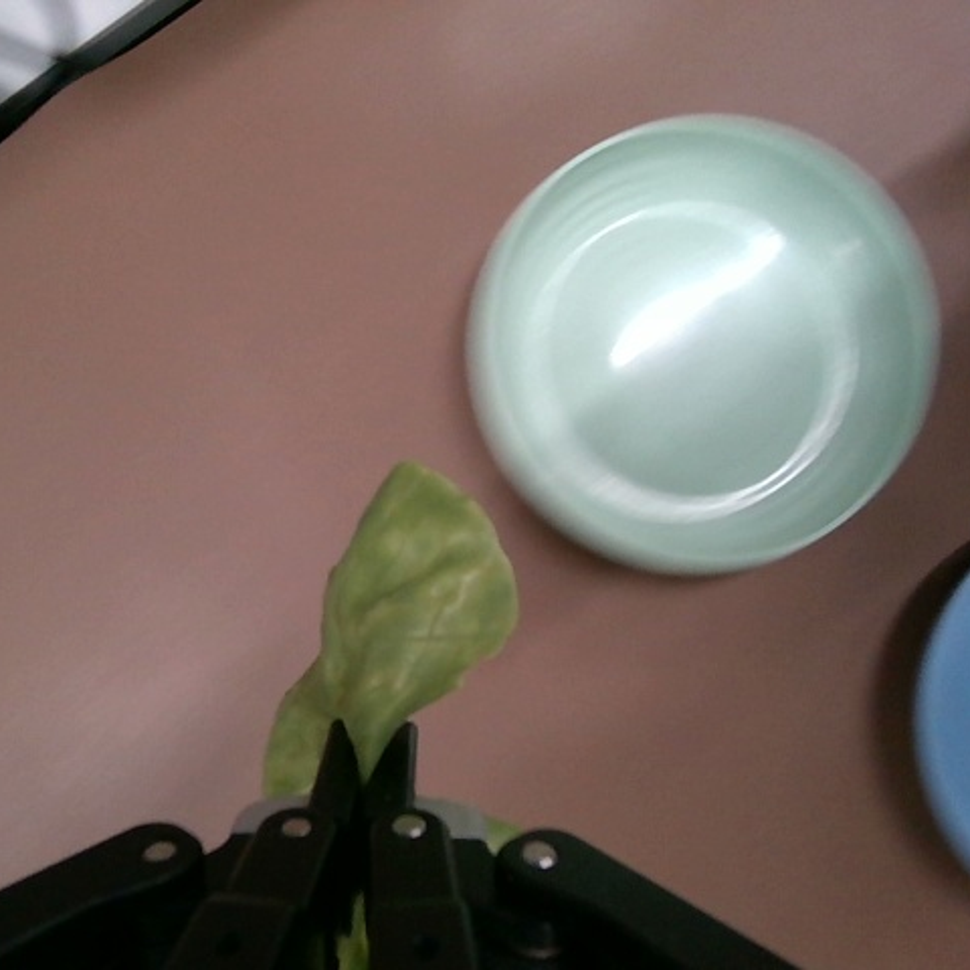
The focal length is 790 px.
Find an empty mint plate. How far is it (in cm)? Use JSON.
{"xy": [702, 334], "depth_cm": 35.4}
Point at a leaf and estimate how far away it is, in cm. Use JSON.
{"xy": [399, 627], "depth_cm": 14.9}
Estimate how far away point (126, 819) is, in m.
0.360
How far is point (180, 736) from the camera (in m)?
0.361
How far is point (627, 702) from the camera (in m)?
0.357
